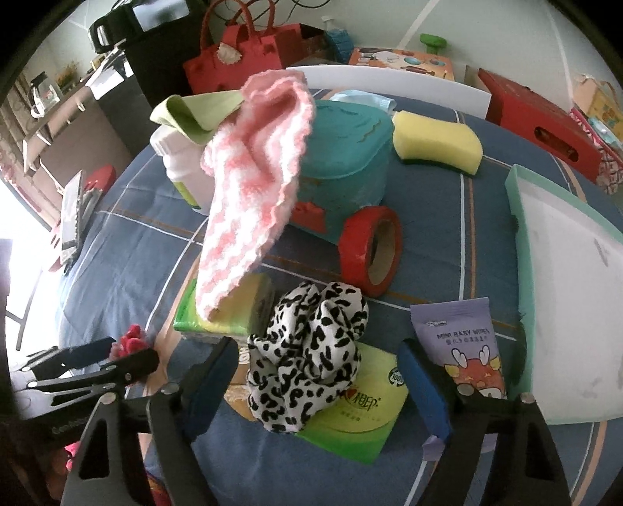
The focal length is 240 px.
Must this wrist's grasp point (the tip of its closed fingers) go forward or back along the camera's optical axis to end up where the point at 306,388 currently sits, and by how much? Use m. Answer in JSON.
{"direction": "back", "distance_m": 0.027}

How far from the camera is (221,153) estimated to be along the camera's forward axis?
110mm

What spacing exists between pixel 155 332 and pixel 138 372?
1.84 inches

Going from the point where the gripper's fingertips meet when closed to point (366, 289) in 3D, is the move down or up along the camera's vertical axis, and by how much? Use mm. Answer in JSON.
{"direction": "up", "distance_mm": 28}

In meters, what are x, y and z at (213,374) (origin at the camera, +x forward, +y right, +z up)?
(0.083, -0.040, -0.040)

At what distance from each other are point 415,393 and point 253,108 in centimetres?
16.5

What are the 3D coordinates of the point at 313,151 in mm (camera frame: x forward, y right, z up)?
(113, -1, 64)

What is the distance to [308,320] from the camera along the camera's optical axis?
0.114 m

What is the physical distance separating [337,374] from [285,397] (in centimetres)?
2.7

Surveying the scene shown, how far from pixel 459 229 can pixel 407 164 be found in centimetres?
8.9

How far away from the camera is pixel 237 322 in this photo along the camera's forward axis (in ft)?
0.422

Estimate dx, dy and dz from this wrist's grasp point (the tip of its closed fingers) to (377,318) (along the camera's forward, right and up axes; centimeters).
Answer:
(2.0, 3.9, 0.8)

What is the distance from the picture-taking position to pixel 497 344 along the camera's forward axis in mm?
115

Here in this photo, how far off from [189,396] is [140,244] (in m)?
0.230

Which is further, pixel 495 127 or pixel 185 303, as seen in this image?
pixel 495 127

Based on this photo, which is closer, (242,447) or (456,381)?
(456,381)

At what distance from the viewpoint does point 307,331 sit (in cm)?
11.3

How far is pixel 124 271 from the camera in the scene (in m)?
0.203

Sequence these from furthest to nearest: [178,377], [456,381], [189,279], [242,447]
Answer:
[189,279] > [178,377] > [242,447] > [456,381]

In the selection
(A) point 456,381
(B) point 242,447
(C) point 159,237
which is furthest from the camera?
(C) point 159,237

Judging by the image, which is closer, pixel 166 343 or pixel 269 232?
pixel 269 232

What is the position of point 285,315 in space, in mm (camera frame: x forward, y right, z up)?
(113, -14, -19)

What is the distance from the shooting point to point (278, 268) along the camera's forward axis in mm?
178

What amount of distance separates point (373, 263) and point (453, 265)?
6.2 cm

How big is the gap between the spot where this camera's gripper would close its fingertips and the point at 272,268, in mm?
72

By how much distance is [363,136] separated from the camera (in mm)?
113

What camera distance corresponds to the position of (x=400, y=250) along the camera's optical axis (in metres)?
0.155
